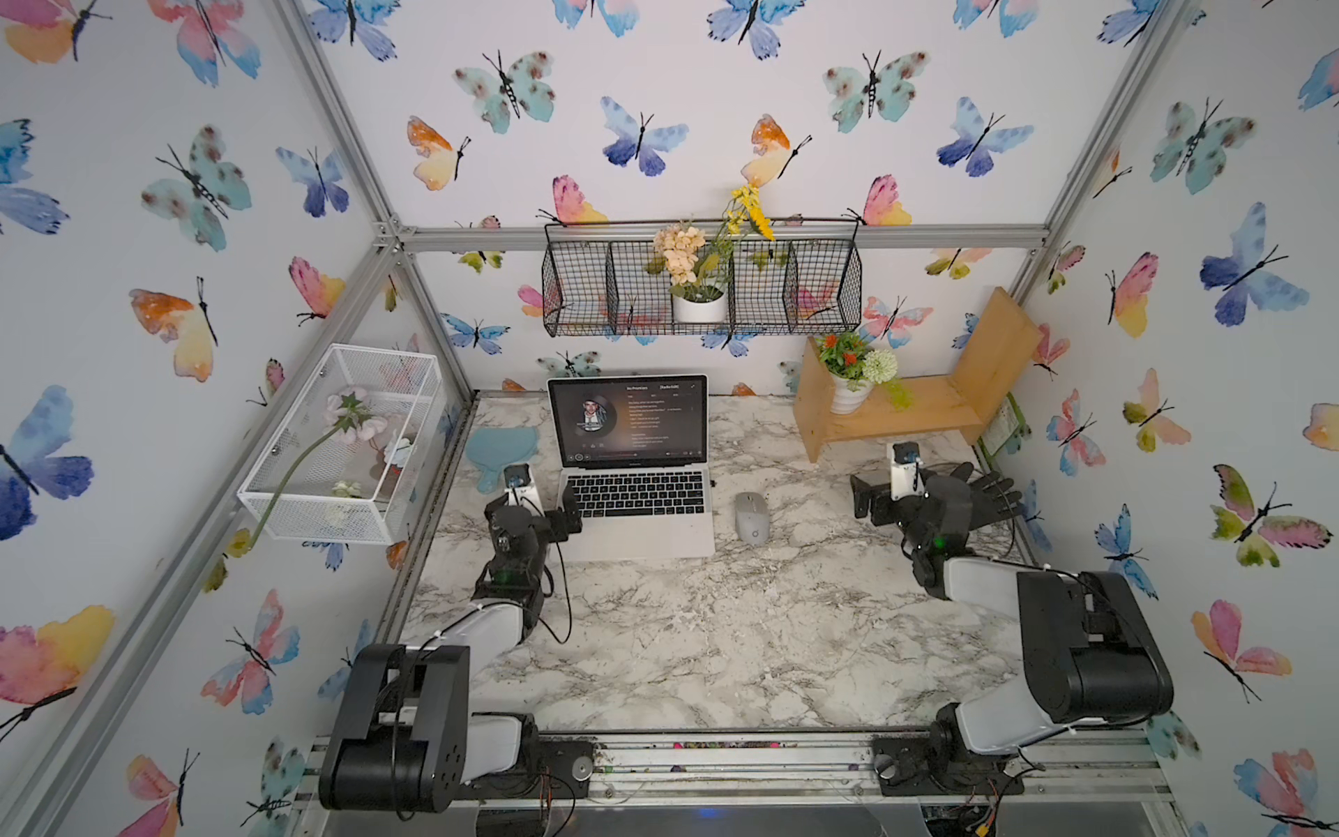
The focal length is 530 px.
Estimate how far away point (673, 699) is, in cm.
81.8
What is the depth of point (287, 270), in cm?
75.5
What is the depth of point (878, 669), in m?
0.849
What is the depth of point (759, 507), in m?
1.015
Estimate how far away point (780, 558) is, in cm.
97.1
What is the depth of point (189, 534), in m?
0.550
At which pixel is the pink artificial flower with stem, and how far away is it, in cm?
(347, 413), 73.0 cm
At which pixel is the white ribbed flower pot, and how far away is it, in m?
(847, 396), 1.020 m
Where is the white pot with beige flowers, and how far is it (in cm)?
(697, 288), 90.8 cm
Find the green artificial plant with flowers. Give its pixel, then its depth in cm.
(845, 356), 97.4 cm
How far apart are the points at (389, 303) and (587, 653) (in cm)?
73.1
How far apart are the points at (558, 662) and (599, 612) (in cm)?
10.2
